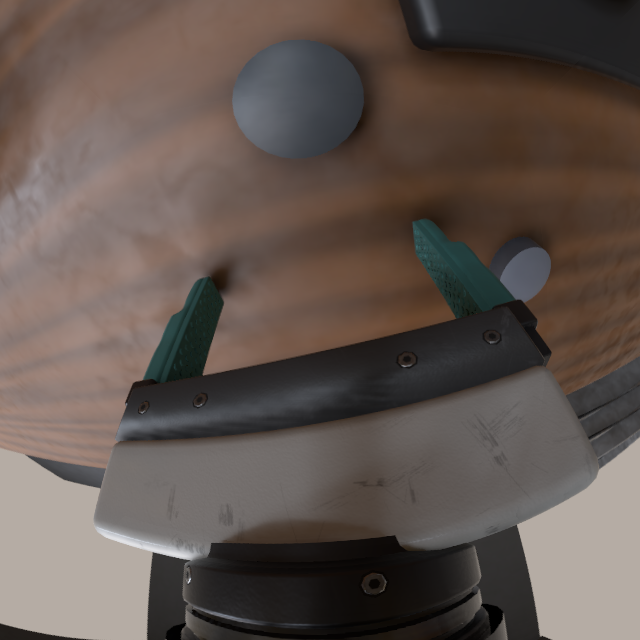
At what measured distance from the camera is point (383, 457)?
45 mm

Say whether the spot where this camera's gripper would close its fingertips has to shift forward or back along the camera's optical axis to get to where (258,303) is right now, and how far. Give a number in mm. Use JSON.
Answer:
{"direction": "forward", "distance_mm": 22}

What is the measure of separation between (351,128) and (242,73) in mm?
49

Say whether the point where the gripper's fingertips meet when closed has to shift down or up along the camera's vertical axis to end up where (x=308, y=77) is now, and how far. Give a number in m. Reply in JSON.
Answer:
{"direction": "up", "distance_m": 0.060}

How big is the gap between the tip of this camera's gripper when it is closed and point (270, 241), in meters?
0.02

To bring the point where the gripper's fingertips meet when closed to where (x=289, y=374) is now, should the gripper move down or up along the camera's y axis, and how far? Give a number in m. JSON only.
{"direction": "down", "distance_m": 0.043}

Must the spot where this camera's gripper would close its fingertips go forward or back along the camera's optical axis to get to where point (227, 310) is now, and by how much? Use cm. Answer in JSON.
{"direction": "forward", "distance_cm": 2.4}

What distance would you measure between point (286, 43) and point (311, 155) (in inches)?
1.96

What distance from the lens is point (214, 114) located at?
0.330ft

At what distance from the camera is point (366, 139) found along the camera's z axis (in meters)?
0.11

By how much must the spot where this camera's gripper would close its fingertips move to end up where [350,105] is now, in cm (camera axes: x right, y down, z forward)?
(1.6, -5.3, -5.9)

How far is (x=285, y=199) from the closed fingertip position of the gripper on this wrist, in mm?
36

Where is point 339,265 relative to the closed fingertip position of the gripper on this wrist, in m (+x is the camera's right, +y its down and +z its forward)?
(0.015, 0.000, 0.008)

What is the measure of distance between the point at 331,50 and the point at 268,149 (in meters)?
0.05

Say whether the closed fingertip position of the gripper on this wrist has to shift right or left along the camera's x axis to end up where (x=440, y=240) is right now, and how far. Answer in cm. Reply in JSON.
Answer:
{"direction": "right", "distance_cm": 5.7}

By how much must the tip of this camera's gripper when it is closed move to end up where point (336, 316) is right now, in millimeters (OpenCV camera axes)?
(15, 28, 32)

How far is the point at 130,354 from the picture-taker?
0.20 meters

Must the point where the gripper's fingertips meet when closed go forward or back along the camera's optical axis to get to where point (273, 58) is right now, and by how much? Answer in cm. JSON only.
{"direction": "back", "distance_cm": 7.4}

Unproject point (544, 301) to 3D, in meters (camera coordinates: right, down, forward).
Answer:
(0.179, -0.015, 0.182)

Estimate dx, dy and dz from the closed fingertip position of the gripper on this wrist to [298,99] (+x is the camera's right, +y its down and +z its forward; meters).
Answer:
(-0.004, -0.053, -0.063)
